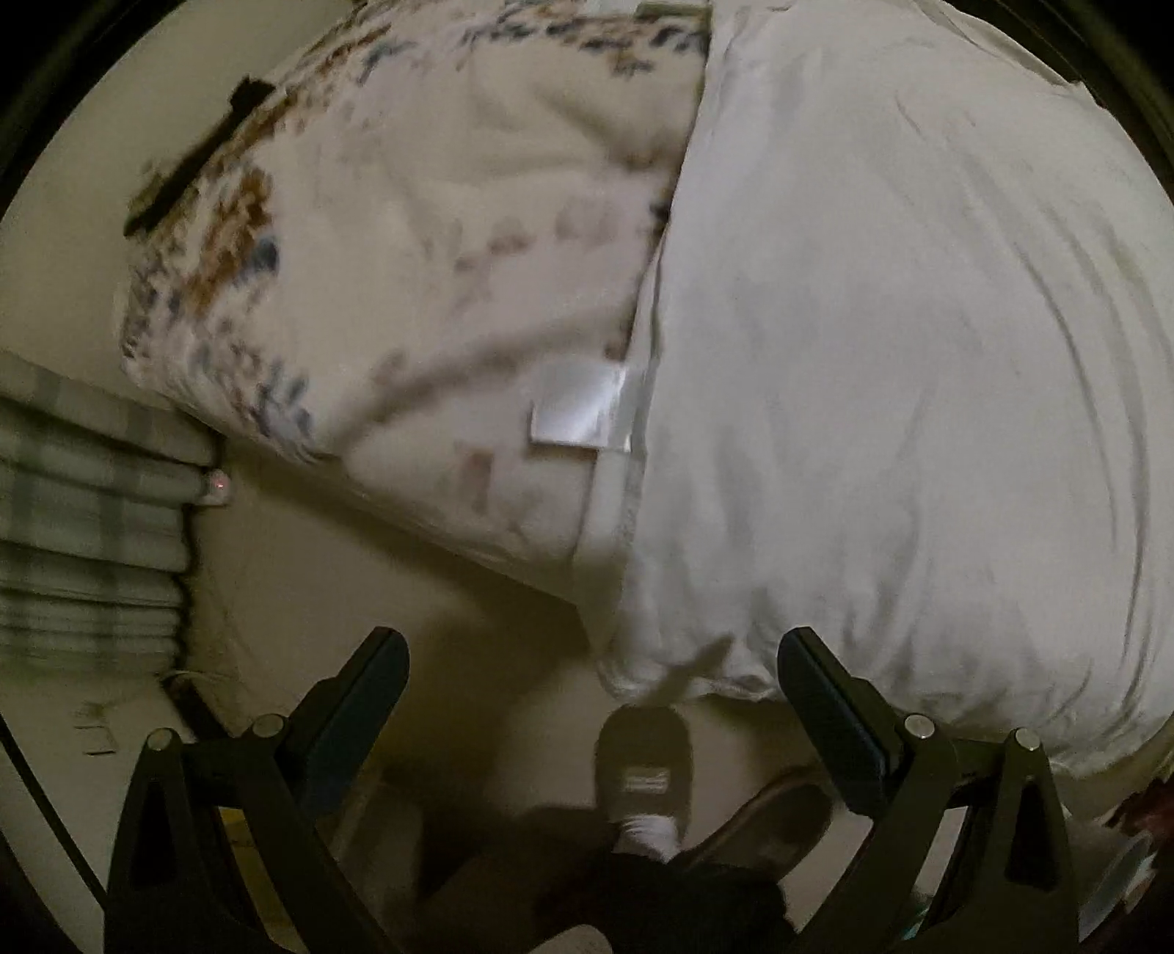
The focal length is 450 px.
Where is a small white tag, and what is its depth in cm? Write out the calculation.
Pixel: (588, 398)
Edge pixels: (579, 446), (593, 359)
Size in the image = √((593 - 579)² + (446 - 359)²) = 88 px
Real size ≈ 2.7 cm
Depth = focal length × real size / size in the image = 450 × 2.7 / 88 = 13.8 cm
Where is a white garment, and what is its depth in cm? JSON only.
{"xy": [907, 435], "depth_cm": 10.2}
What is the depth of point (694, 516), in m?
0.12
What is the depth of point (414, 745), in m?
0.56
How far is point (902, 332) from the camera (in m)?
0.10
